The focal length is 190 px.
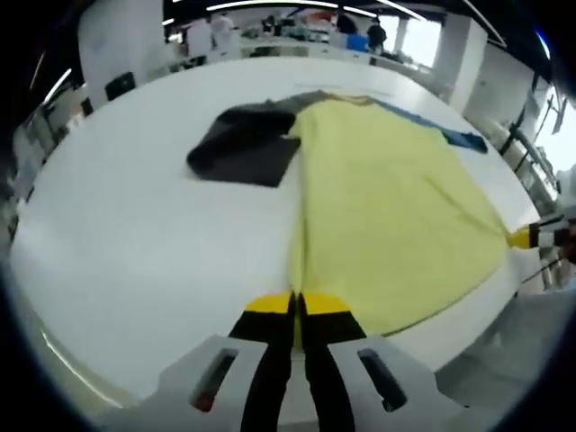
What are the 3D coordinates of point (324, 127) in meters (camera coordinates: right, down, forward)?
(0.041, -0.121, 0.250)

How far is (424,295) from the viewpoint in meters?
0.126

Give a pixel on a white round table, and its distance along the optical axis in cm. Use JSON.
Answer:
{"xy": [135, 234], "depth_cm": 14.9}

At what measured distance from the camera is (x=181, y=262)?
0.139 meters

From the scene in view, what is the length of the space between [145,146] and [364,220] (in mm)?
352

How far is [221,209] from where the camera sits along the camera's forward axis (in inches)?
6.82

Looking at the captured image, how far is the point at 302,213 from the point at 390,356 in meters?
0.137

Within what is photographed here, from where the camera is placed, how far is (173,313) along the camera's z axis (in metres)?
0.113

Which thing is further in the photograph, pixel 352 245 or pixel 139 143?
pixel 139 143

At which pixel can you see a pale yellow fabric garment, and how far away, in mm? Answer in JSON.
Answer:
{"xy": [387, 207], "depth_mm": 178}

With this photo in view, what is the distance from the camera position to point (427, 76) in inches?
64.30

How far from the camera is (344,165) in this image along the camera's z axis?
0.686 ft

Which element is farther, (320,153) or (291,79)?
(291,79)

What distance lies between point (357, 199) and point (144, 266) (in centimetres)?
21.6

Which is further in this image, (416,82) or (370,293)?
(416,82)

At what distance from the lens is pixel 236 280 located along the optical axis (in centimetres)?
13.5

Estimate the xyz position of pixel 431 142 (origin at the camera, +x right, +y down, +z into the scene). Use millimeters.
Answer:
(254, -132, 274)

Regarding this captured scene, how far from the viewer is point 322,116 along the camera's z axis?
0.268 meters

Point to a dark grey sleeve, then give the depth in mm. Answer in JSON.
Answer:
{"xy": [247, 144], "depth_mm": 217}

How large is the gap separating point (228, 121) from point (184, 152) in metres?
0.075
